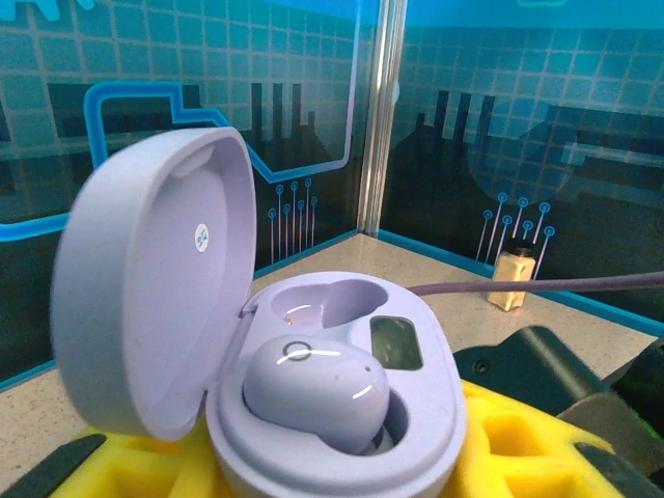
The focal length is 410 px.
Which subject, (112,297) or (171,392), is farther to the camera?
(171,392)

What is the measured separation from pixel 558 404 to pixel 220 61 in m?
0.555

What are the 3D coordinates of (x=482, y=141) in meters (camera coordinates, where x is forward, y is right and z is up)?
(0.732, 0.275, 0.194)

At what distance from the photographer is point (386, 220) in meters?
0.913

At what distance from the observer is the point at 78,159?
0.436m

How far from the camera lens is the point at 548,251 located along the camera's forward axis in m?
0.714

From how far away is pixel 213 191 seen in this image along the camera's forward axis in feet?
0.268

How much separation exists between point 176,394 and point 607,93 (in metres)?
0.738

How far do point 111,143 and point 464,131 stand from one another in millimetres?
584

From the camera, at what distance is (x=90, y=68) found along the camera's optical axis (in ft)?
1.380

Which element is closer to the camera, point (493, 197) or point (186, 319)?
point (186, 319)

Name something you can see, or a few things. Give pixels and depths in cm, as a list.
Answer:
- open lilac charging case (301,463): 4.8 cm

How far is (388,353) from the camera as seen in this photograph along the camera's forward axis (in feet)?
0.219

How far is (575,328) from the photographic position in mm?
588

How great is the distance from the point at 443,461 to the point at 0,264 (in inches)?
19.76

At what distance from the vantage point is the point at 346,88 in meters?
0.749

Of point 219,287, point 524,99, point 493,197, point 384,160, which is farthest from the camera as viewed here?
point 384,160

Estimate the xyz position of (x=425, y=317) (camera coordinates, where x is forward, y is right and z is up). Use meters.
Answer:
(0.078, 0.018, -0.013)
